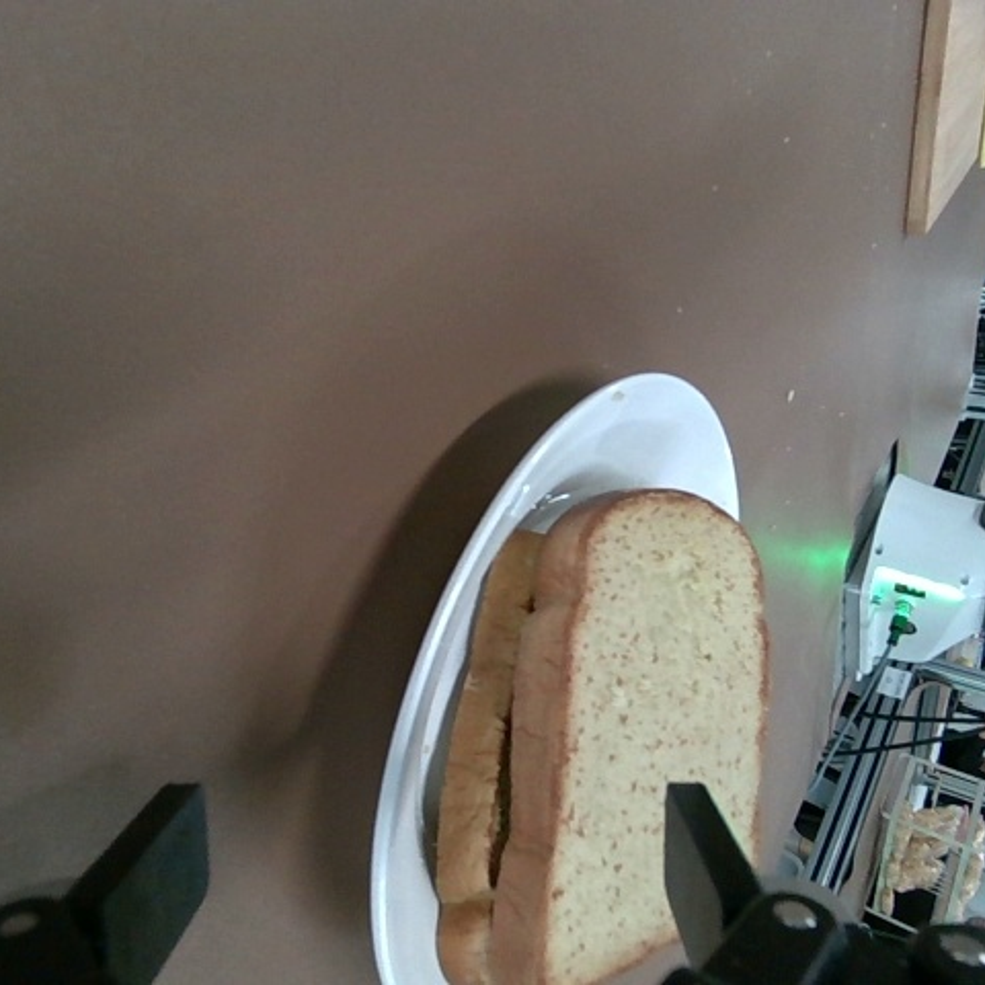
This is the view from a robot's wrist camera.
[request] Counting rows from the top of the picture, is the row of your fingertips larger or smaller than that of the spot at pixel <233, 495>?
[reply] Larger.
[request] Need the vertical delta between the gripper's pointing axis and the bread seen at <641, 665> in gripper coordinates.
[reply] 0.3 in up.
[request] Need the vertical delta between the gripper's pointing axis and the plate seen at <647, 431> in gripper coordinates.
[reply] 3.0 in up.
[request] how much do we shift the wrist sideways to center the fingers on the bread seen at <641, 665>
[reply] 2.2 in to the right.
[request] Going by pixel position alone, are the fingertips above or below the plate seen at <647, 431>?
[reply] Below.
